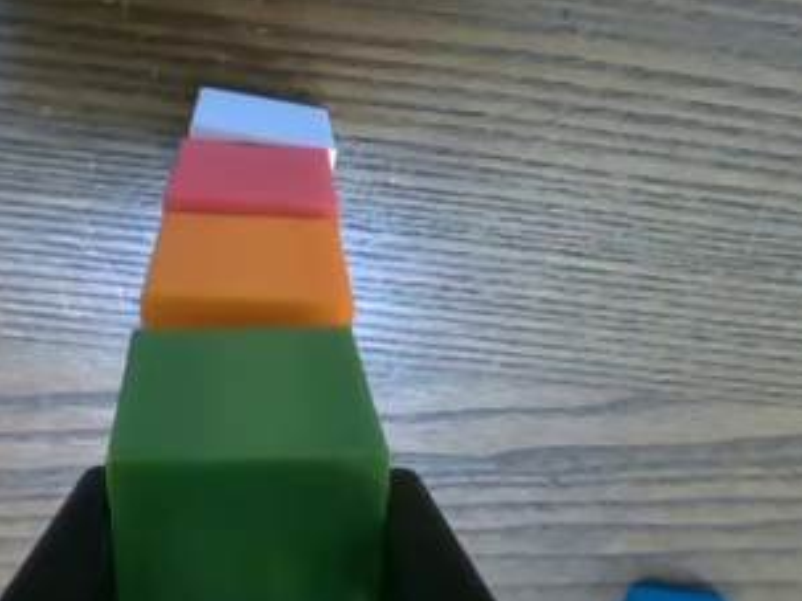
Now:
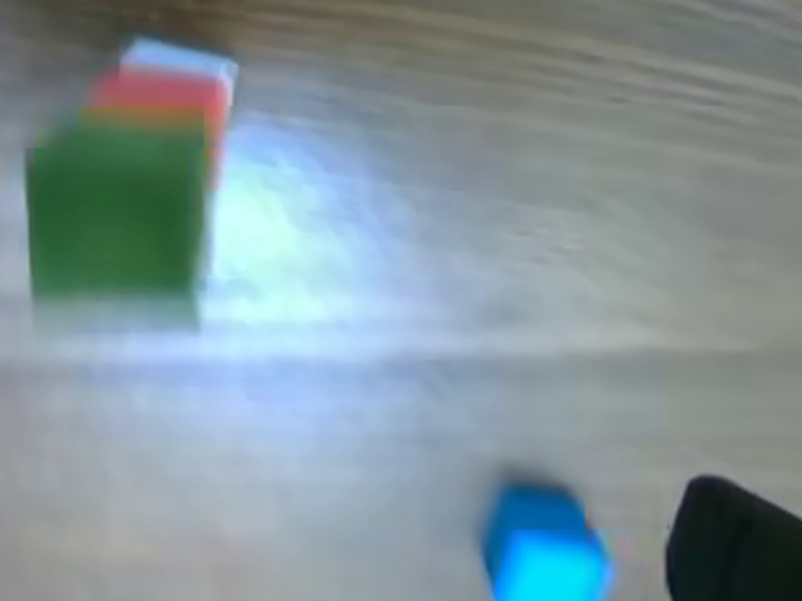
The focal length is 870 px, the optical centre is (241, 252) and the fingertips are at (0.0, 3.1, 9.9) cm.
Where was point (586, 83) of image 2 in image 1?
[767, 124]
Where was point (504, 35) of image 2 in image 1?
[667, 68]
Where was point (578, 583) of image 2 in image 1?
out of view
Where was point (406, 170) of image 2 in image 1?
[533, 234]
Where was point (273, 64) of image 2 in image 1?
[372, 109]
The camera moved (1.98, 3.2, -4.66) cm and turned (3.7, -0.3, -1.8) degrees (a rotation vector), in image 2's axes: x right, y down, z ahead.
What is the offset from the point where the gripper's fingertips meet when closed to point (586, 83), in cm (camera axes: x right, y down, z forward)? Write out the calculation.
Same point in image 1: (767, 124)
Lens distortion: small
With the camera's turn undone = (767, 124) rotated by (-3.7, 0.3, 1.8) degrees = (773, 197)
Parallax in x = 773 − 586 = 187 px
Pixels from centre = 773 − 241 = 532 px
Depth = (focal length × move right − pixels from centre × move ahead) ÷ parallax = (870 × 1.98 − 532 × (-4.66)) ÷ 187 = (1722.6 − (-2479.12)) ÷ 187 = 4201.72 ÷ 187 = 22.5 cm
Right of the camera = (x − centre x) × depth ÷ focal length = (586 − 241) × 22.5 ÷ 870 = 8.9 cm
Down from the camera = (y − centre y) × depth ÷ focal length = (83 − 252) × 22.5 ÷ 870 = -4.4 cm
Offset = (right, down, depth) − fingertips = (8.9, -4.4, 22.5) − (0.0, 3.1, 9.9) = (8.9, -7.5, 12.6) cm
Would closing now pinch that exact spot? no
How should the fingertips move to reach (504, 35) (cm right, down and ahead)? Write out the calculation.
Same point in image 1: (667, 68)
Lens distortion: small
With the camera's turn undone = (667, 68) rotated by (-3.7, 0.3, 1.8) degrees = (673, 139)
Parallax in x = 673 − 504 = 169 px
Pixels from centre = 673 − 241 = 432 px
Depth = (focal length × move right − pixels from centre × move ahead) ÷ parallax = (870 × 1.98 − 432 × (-4.66)) ÷ 169 = (1722.6 − (-2013.12)) ÷ 169 = 3735.72 ÷ 169 = 22.1 cm
Right of the camera = (x − centre x) × depth ÷ focal length = (504 − 241) × 22.1 ÷ 870 = 6.7 cm
Down from the camera = (y − centre y) × depth ÷ focal length = (35 − 252) × 22.1 ÷ 870 = -5.5 cm
Offset = (right, down, depth) − fingertips = (6.7, -5.5, 22.1) − (0.0, 3.1, 9.9) = (6.7, -8.6, 12.2) cm
Would closing now pinch that exact spot? no
